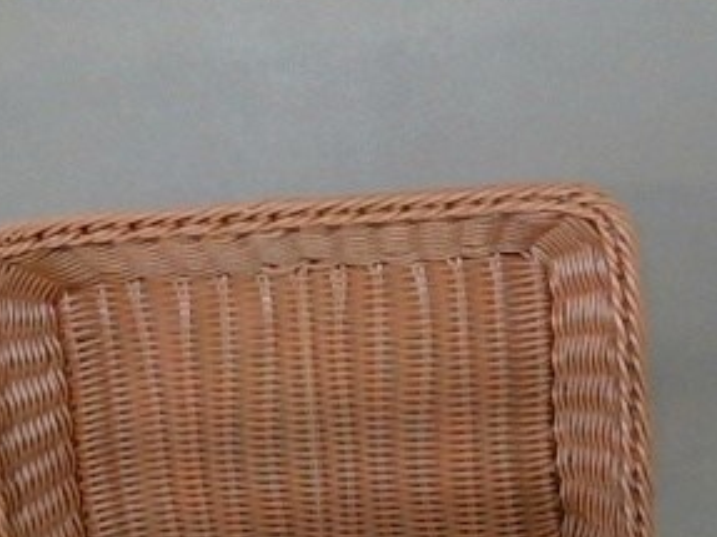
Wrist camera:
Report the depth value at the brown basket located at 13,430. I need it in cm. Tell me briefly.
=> Roughly 49.9 centimeters from the viewpoint.
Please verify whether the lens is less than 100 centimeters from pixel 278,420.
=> yes
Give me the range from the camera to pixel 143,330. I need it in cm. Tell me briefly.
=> Close to 53.9 centimeters.
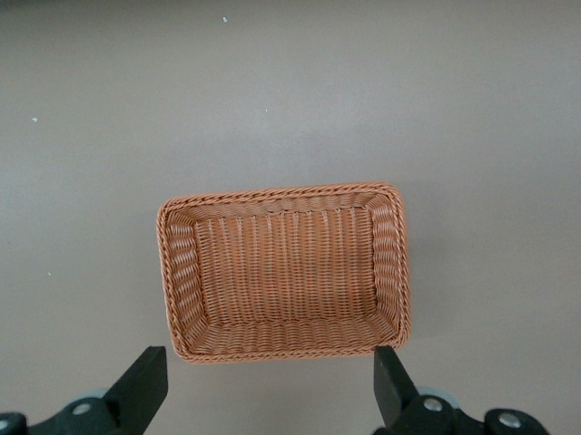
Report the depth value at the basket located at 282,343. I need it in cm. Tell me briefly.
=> Roughly 50.5 centimeters from the viewpoint.
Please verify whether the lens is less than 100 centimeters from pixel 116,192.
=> yes
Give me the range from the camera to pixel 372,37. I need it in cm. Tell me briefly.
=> Close to 52.1 centimeters.
